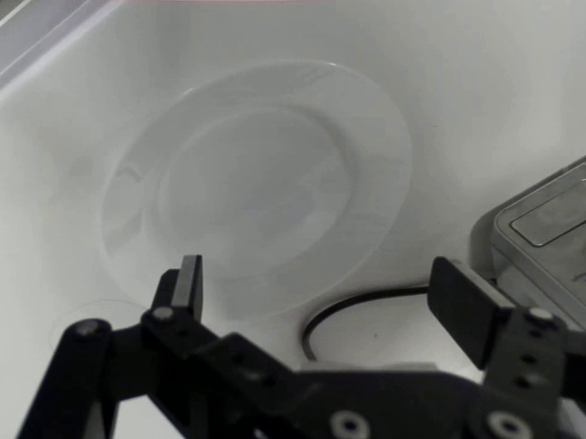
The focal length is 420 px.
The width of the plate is 19.9 centimetres.
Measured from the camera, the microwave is 28.7 centimetres away.
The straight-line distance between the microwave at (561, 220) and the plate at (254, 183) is 21.8 centimetres.
